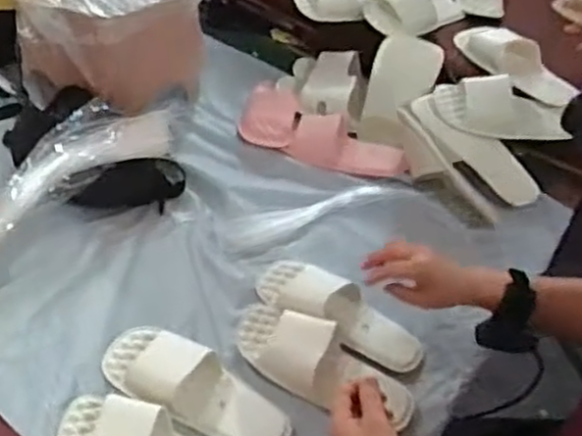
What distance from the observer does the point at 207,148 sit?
3.796 feet

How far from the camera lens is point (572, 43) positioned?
1.258 m

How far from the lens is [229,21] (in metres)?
1.426

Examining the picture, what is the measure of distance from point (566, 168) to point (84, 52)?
77.4 cm

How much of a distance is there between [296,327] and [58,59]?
0.541m

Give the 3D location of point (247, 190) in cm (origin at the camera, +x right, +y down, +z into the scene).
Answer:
(-7.1, -4.3, 109.4)

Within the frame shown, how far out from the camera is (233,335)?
0.920 meters

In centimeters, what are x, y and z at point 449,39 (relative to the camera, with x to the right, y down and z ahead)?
(25.8, -30.5, 126.2)

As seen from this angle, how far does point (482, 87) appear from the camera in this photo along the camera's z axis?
1.186m

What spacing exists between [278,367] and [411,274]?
0.652ft

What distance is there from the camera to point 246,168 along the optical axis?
1138mm

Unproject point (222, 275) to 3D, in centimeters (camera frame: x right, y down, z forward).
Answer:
(-9.9, 7.8, 99.0)

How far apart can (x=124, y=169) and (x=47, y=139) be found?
12.4 centimetres

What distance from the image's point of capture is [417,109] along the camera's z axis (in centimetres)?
118.1

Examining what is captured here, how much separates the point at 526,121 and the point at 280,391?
0.590 metres

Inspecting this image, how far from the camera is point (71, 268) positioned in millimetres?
968

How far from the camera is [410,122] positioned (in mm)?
1144

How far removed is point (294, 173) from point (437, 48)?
341 millimetres
